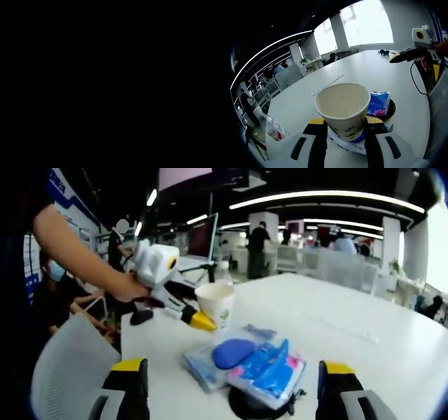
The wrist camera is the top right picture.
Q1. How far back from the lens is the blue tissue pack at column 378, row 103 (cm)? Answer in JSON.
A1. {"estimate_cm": 20.0}

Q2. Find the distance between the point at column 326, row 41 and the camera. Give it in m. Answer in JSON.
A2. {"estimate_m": 3.290}

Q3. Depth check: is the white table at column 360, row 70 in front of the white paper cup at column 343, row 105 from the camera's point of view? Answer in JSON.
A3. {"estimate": false}

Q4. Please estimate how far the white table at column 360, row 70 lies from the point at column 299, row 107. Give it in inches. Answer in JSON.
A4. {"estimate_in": 20.1}

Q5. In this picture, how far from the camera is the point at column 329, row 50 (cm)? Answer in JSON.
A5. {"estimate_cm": 351.0}

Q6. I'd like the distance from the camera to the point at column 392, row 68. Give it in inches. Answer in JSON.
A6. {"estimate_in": 19.1}

